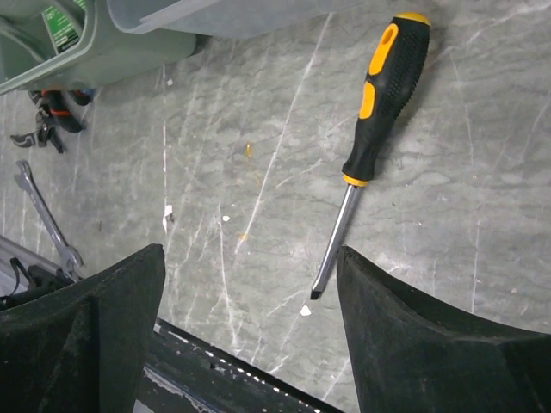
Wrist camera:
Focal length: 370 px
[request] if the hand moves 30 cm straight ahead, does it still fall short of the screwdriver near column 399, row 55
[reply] No
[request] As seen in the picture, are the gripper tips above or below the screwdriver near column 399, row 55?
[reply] In the picture, the gripper tips are below the screwdriver near column 399, row 55.
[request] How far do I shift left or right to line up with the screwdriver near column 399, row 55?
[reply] From here, 8.0 cm to the right.
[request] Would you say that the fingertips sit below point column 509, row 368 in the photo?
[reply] No.
